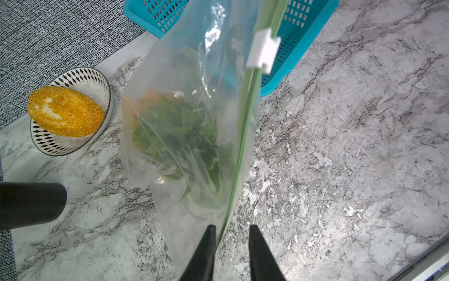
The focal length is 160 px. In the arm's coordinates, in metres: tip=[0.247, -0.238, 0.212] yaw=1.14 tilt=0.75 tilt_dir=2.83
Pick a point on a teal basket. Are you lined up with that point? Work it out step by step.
Teal basket: pixel (155, 15)
Going straight down, the gripper lands at: (241, 203)
Error right in the picture ≈ -0.178 m
Error up in the picture ≈ 0.372 m
Picture right, in the arm's axes = (cos(yaw), sin(yaw)) = (cos(1.14), sin(1.14)) = (0.418, 0.909)
Picture up, in the arm's axes = (-sin(yaw), cos(yaw)) = (-0.909, 0.418)
Move = error right × picture right + error up × picture up = -0.178 × (0.418, 0.909) + 0.372 × (-0.909, 0.418) = (-0.413, -0.006) m
Target = tip + move = (0.247, -0.238) + (-0.413, -0.006) = (-0.166, -0.244) m
Length of the move = √((-0.413)² + (-0.006)²) = 0.413 m
Lined up (within 0.02 m)? 0.413 ≥ 0.02, so no
